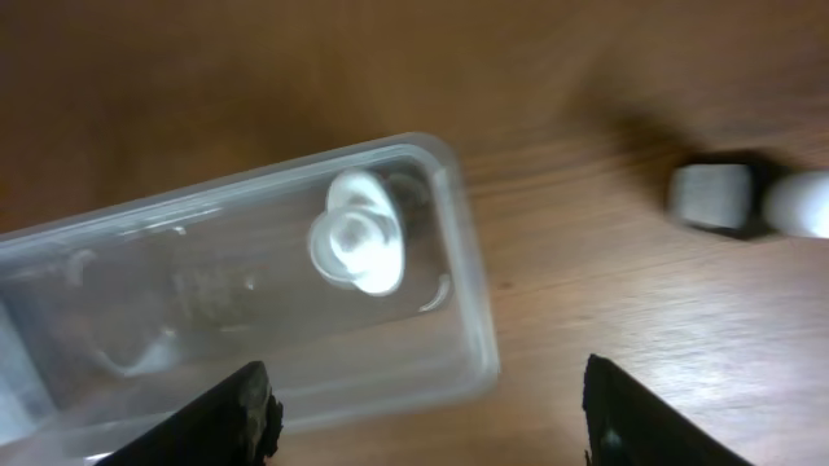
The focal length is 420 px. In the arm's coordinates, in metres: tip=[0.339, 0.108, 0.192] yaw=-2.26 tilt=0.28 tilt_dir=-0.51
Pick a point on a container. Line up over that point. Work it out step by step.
Container: pixel (165, 289)
Going straight down, the gripper lands at: (427, 236)
Gap right in the image ≈ -0.200 m
Gap up in the image ≈ -0.044 m
Image right, in the arm's axes = (cos(yaw), sin(yaw)) = (cos(-2.26), sin(-2.26)) = (-0.636, -0.772)
Image up, in the arm's axes = (-sin(yaw), cos(yaw)) = (0.772, -0.636)
Move = gap right × image right + gap up × image up = -0.200 × (-0.636, -0.772) + (-0.044) × (0.772, -0.636) = (0.093, 0.182) m
Goal = tip + move = (0.339, 0.108) + (0.093, 0.182) = (0.432, 0.290) m
Distance to move = √(0.093² + 0.182²) = 0.204 m
Lined up before the move (within 0.02 m)? 0.204 ≥ 0.02, so no
